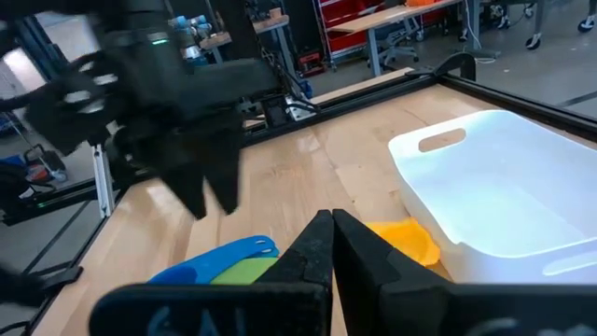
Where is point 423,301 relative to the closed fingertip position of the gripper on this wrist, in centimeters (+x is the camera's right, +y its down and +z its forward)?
(0.7, 0.0, -6.8)

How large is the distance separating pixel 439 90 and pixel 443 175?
334mm

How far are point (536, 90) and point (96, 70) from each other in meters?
2.693

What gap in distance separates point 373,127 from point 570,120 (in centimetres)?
27.6

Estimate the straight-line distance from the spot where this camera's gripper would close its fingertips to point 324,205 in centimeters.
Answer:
29.8

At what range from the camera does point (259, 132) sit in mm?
649

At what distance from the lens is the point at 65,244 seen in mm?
2186

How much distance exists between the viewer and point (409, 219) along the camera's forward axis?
12.82 inches

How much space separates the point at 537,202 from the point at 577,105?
7.029 ft

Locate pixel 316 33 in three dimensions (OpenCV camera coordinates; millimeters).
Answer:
(205, -1639, 3633)

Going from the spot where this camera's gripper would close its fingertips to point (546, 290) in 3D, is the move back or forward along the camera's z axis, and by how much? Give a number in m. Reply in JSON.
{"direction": "back", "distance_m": 0.075}

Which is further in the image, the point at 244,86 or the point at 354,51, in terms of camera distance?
the point at 354,51

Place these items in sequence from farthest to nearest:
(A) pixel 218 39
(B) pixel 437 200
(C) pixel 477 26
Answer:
1. (C) pixel 477 26
2. (A) pixel 218 39
3. (B) pixel 437 200

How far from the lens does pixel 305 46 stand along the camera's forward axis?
3.685 metres

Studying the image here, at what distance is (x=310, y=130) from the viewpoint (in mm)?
635

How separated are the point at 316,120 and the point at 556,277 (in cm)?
50.3

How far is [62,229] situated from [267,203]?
275.4cm

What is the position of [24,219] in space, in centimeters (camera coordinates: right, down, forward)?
(-59.3, 10.9, 64.5)

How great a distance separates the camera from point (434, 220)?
0.855 feet

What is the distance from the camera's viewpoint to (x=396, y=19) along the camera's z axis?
2.618 meters

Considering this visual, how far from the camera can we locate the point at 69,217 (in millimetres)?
2577

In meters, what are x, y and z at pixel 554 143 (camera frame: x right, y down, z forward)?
(0.235, -0.024, 0.276)

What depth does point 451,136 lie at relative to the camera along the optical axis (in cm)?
37.0

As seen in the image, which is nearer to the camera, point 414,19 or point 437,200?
point 437,200

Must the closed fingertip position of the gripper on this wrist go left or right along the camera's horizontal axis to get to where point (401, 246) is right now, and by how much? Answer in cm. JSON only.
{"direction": "right", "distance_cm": 8.9}

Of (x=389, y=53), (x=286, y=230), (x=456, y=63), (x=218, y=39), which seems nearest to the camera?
(x=286, y=230)
